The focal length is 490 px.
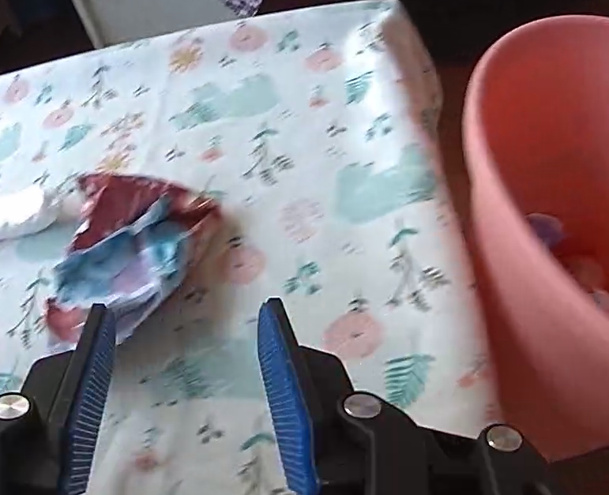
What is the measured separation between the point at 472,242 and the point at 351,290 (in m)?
0.06

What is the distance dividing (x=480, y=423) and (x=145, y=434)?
128mm

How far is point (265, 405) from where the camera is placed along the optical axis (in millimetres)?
182

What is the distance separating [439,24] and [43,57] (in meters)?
1.15

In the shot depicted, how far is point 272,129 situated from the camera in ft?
0.87

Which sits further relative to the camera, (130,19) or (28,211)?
(130,19)

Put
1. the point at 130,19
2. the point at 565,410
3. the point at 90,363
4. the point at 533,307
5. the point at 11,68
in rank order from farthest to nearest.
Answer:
the point at 11,68 → the point at 130,19 → the point at 565,410 → the point at 533,307 → the point at 90,363

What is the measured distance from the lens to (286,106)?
0.898 ft

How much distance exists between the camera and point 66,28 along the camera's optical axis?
52.55 inches

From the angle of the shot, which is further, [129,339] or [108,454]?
[129,339]

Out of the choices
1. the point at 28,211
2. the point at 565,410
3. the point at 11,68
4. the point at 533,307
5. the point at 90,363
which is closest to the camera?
the point at 90,363

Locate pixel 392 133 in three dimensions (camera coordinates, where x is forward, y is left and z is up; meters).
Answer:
(0.242, -0.047, 0.057)

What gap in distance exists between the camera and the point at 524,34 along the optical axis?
0.758 feet

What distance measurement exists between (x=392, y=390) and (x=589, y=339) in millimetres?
76

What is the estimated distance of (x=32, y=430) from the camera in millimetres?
69

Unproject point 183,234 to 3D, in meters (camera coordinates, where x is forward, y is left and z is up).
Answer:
(0.215, 0.054, 0.006)

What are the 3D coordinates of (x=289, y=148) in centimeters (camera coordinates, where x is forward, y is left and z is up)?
(25.7, 0.7, 5.3)

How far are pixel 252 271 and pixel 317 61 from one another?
15.1 cm

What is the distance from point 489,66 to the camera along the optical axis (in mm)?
218

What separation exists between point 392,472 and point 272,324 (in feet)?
0.17

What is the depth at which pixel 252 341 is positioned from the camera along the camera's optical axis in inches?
7.82

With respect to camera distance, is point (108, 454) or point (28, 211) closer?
point (108, 454)

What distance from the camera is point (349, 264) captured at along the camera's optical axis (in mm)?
213
